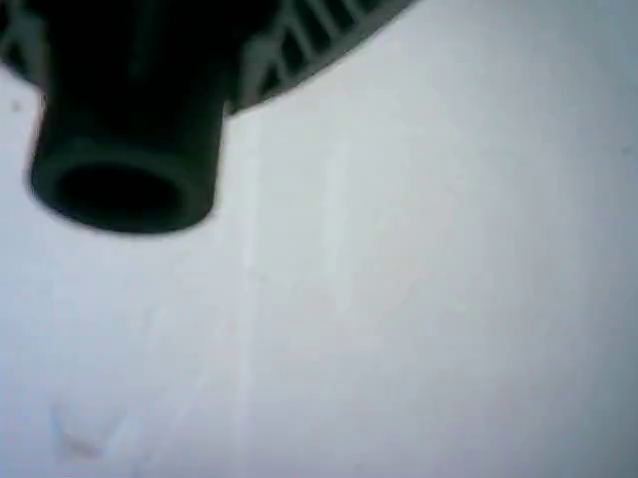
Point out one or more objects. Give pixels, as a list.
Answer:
- sleeve (123, 159)

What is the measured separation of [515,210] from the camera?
208mm

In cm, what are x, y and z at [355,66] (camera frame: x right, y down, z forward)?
(1.5, -6.9, 18.3)

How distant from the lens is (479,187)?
204 millimetres

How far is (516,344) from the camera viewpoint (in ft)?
0.786

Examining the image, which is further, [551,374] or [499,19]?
[551,374]

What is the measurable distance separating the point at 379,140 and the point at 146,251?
123mm

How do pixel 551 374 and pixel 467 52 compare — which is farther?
pixel 551 374

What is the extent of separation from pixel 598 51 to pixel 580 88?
0.015 meters

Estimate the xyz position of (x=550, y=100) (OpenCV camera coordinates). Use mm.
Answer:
(94, -57, 187)

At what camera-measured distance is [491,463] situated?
0.278 m

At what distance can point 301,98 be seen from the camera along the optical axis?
18.9 centimetres

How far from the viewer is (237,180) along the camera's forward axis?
0.205 m

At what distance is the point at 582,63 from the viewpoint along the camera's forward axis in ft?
0.592

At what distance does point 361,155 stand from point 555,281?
4.48 inches

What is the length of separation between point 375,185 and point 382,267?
0.042 metres

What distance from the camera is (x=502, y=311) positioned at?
0.231 metres
